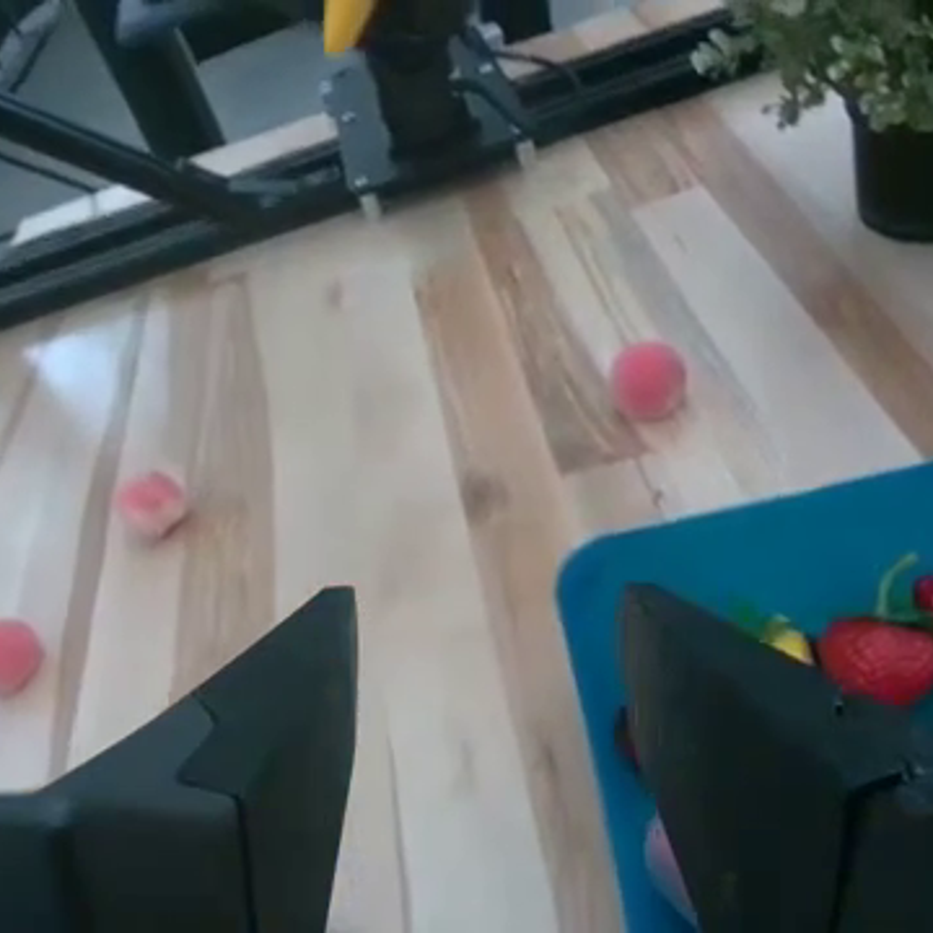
> Planning a pinch grasp: is the smooth pink ball at 646,374 narrower than the 10 millimetres finger gap? True or false?
false
> I'm wondering how far the smooth pink ball at 646,374 is from the small round pink toy fruit at 1,651. Answer in a sentence.
The estimated distance from the smooth pink ball at 646,374 to the small round pink toy fruit at 1,651 is 305 millimetres.
